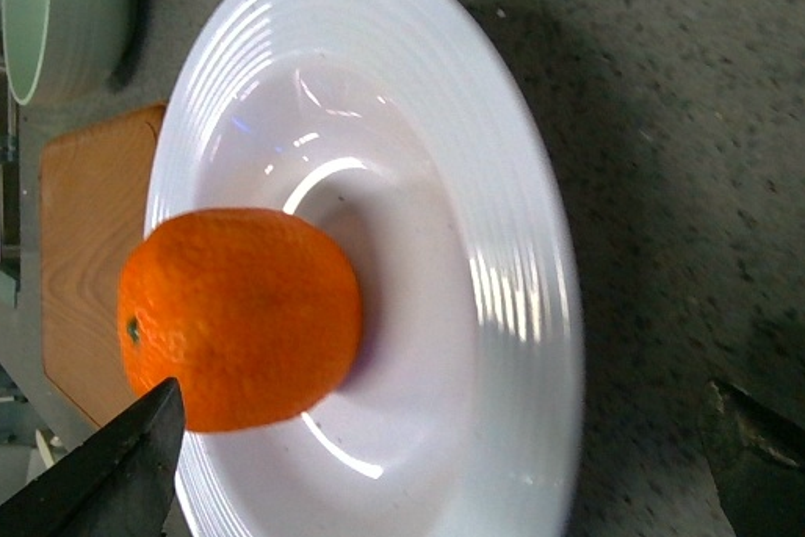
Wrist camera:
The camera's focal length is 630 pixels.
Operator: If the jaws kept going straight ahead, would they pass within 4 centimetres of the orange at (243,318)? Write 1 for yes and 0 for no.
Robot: 0
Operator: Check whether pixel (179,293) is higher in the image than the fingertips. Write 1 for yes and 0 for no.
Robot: 1.
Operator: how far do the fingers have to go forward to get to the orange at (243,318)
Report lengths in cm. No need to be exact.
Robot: Roughly 6 centimetres.
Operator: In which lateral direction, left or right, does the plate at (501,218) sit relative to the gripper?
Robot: Right.
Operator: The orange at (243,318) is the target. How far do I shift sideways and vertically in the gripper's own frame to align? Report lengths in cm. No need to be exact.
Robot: Left: 4 centimetres / down: 3 centimetres.
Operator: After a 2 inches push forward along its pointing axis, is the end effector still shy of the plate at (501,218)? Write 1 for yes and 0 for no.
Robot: 0
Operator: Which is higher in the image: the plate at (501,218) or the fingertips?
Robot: The plate at (501,218).
